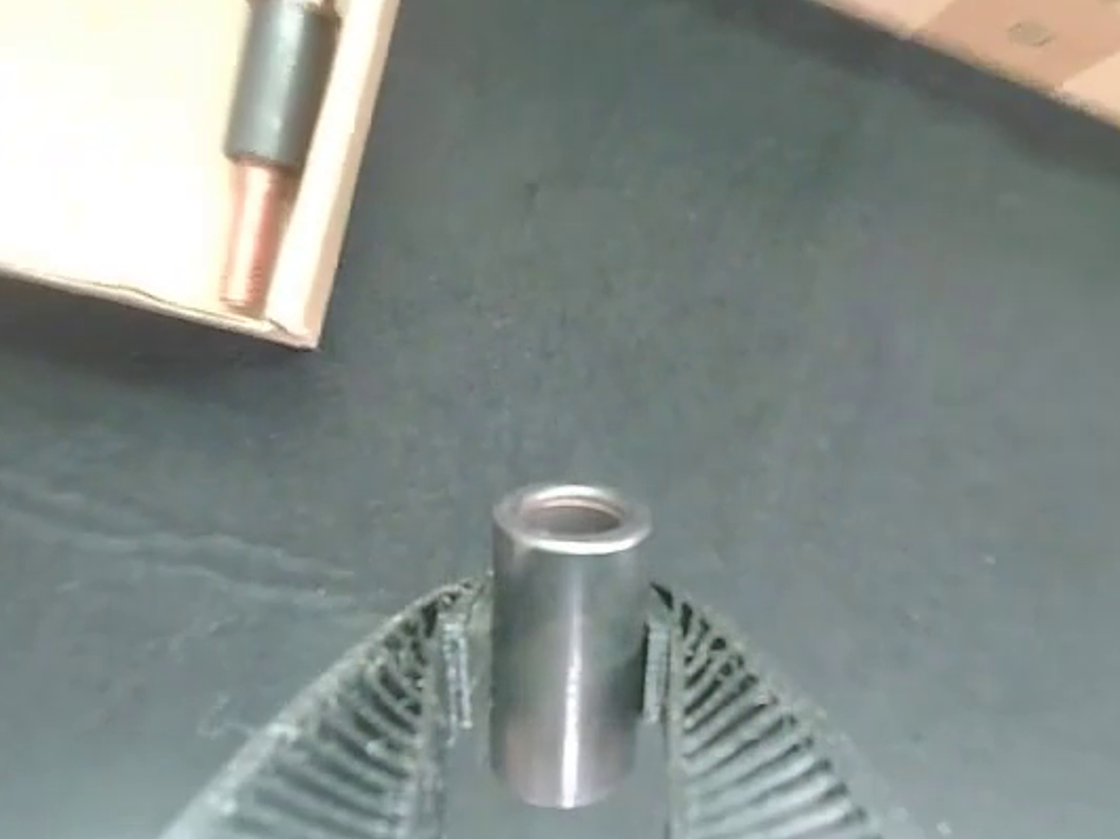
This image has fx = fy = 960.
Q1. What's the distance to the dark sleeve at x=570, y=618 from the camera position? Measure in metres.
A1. 0.111 m

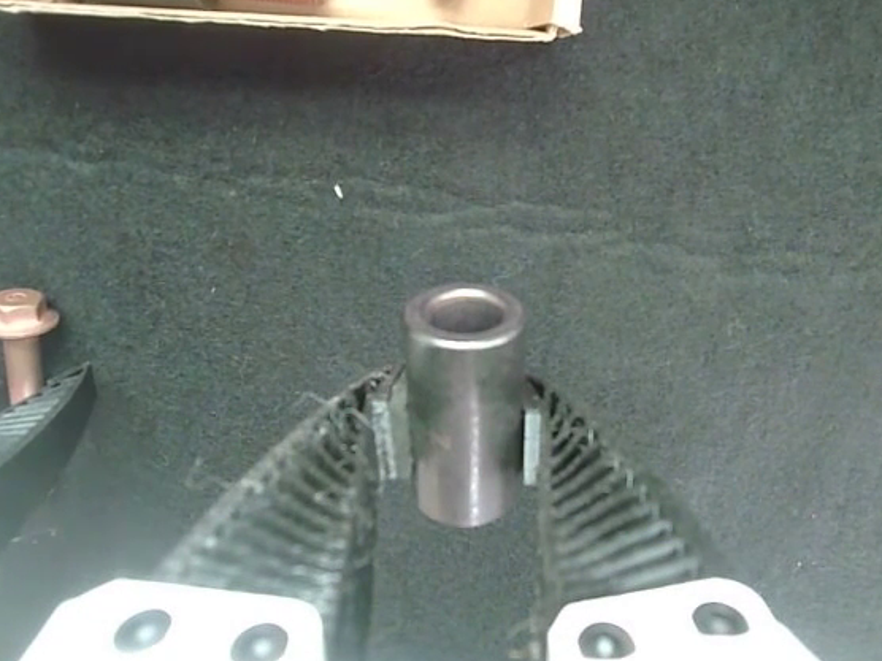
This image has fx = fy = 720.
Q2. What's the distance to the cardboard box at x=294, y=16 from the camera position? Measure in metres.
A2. 0.178 m

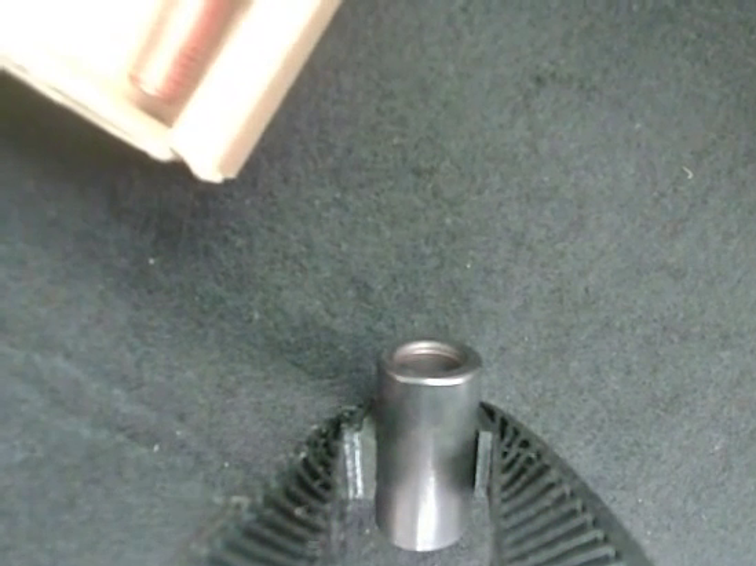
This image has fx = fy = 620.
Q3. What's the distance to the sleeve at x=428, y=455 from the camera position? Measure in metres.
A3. 0.117 m

